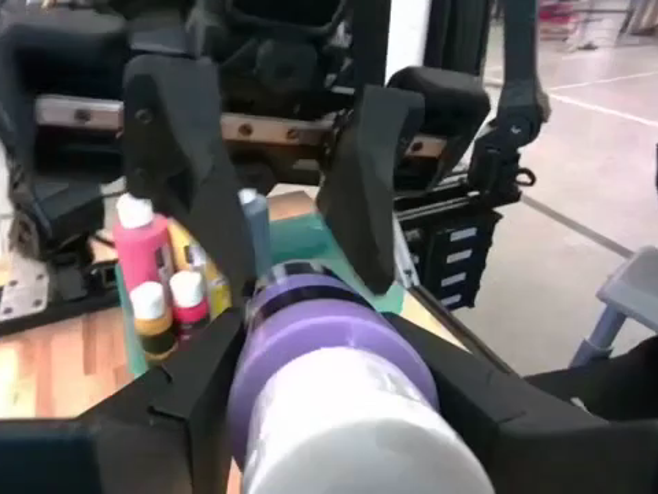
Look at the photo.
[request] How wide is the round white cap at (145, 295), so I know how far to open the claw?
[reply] 2.8 cm
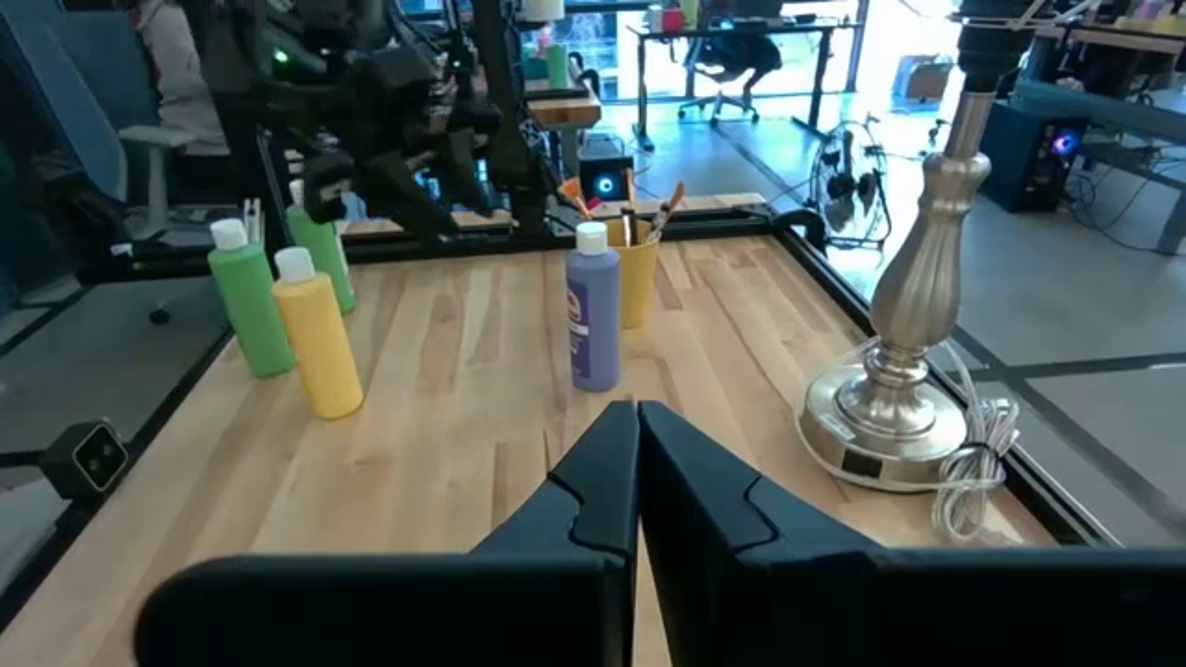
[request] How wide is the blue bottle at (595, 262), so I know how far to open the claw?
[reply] 4.6 cm
